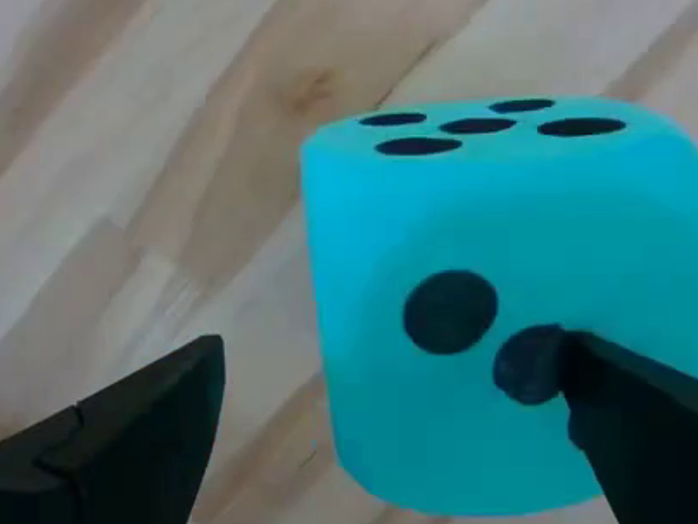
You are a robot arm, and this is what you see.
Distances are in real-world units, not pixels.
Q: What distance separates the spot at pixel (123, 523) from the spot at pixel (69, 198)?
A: 4.9 inches
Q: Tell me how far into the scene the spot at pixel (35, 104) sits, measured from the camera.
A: 6.1 inches
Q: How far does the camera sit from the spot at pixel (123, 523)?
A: 2.7 inches
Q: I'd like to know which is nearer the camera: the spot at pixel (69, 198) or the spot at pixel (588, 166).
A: the spot at pixel (588, 166)
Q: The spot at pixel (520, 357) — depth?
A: 4.0 inches
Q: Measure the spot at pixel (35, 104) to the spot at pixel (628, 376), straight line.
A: 6.3 inches
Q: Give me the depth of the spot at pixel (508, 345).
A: 4.0 inches
